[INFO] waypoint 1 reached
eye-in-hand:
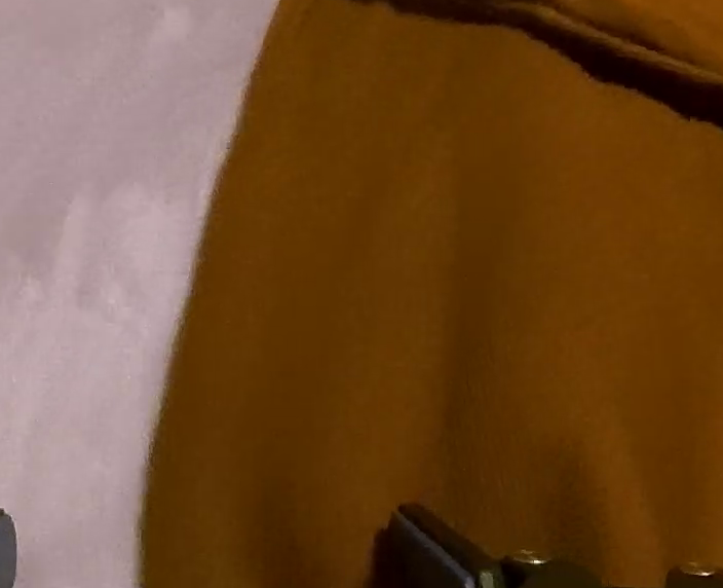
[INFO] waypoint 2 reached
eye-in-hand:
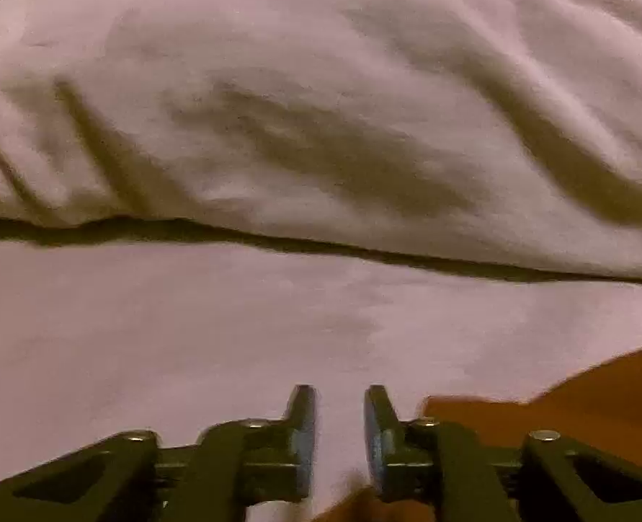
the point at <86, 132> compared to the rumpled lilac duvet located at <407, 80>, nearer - The rumpled lilac duvet located at <407, 80>.
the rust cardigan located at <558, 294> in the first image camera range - 19.3 cm.
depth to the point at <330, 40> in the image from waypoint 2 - 24.2 cm.
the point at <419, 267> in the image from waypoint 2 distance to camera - 26.3 cm.
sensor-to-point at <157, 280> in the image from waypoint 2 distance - 27.8 cm.
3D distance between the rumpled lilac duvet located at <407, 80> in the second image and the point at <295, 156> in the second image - 6.5 cm.
